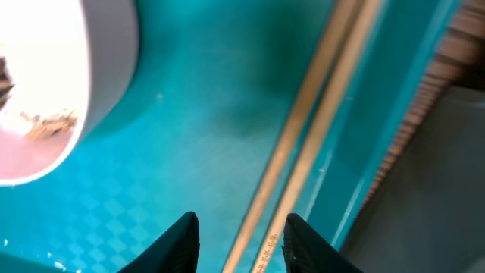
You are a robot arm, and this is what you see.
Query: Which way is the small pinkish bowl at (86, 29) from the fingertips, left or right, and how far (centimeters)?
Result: 4.0 centimeters to the left
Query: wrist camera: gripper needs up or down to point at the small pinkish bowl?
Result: up
